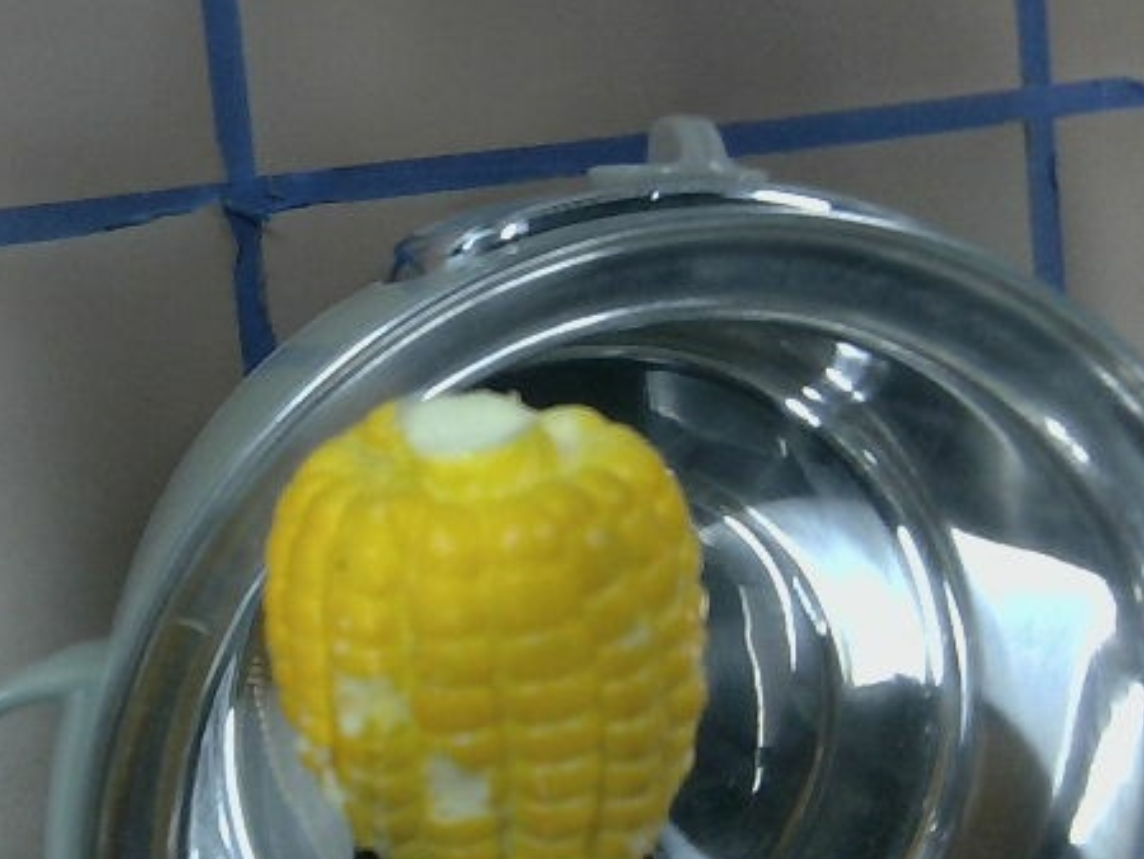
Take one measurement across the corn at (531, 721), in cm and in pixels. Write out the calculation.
True size ≈ 4.6 cm
Edges: (293, 721), (695, 721)
Size in pixels = 695 - 293 = 402 px
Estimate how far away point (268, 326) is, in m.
0.329
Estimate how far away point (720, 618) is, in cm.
31.7
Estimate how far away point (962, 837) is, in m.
0.288
